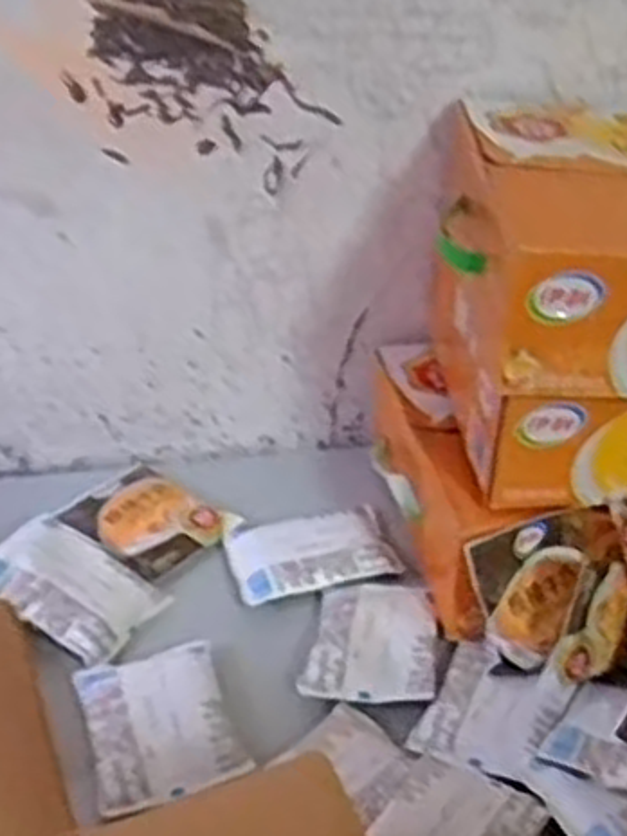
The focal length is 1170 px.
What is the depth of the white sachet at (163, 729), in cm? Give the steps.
Edge pixels: (96, 801), (255, 761)
Real span ≈ 11.4 cm
Span in pixels = √((255 − 96)² + (801 − 761)²) = 164 px
Distance = focal length × real span / span in pixels = 1170 × 11.4 / 164 = 81.3 cm
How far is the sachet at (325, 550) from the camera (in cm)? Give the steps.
Edge pixels: (230, 571), (386, 536)
Real span ≈ 13.3 cm
Span in pixels = √((386 − 230)² + (571 − 536)²) = 160 px
Distance = focal length × real span / span in pixels = 1170 × 13.3 / 160 = 97.3 cm
